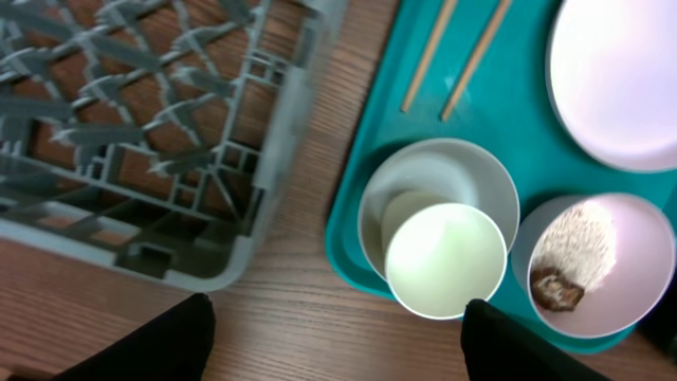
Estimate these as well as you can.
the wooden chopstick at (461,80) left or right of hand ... right
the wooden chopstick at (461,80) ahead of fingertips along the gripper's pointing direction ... 21 cm
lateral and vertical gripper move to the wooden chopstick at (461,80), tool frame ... right: 10 cm, up: 3 cm
